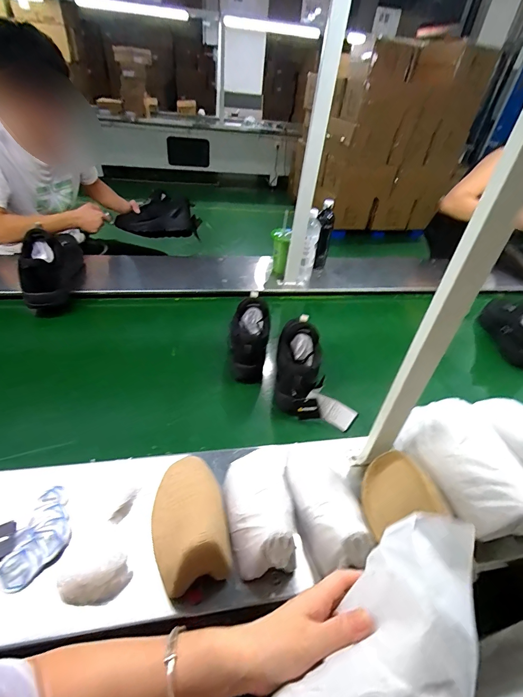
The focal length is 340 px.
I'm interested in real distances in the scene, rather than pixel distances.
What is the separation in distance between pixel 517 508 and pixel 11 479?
2.415ft

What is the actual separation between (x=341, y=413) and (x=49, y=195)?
4.140 ft

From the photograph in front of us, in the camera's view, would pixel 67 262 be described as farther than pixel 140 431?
Yes

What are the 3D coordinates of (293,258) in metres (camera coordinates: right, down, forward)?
(0.102, -0.281, 1.051)

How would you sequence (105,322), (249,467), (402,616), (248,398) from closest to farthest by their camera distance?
(402,616) → (249,467) → (248,398) → (105,322)

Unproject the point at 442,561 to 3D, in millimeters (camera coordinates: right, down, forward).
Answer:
(155, 183, 288)

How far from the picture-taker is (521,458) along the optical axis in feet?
1.61

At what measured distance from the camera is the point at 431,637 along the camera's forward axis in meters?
0.25

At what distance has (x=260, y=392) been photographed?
0.75 meters

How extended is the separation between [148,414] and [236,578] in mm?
350

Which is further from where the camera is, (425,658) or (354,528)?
(354,528)

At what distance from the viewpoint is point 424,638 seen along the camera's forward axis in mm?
250

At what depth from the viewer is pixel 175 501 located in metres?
0.47

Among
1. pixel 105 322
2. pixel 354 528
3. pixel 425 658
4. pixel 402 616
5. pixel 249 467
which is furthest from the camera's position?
pixel 105 322

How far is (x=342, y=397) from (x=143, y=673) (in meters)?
0.65

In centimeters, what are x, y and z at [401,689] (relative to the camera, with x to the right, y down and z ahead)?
(9.8, 23.9, 23.5)

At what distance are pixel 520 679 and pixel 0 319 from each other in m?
1.38

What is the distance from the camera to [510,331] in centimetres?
92.1

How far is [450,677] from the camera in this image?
0.780 feet

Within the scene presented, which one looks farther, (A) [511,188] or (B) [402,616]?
(A) [511,188]

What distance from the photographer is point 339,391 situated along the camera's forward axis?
2.795ft

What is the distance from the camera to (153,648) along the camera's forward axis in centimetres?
31.2

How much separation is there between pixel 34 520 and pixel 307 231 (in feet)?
3.02
